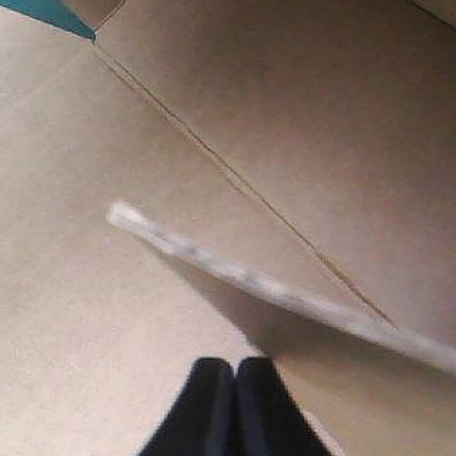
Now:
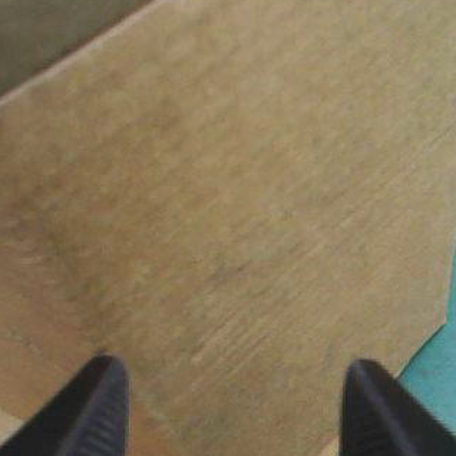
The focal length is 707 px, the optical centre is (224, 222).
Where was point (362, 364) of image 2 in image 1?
on the gripper
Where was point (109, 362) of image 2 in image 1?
on the gripper
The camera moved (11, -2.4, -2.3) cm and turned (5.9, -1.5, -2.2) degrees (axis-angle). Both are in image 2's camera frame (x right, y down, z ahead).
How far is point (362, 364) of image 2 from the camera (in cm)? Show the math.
Same point in image 1: it moves with the camera, so can't triangulate
Estimated depth ~ 11.6 cm
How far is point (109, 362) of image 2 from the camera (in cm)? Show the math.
Same point in image 1: it moves with the camera, so can't triangulate
Estimated depth ~ 11.3 cm
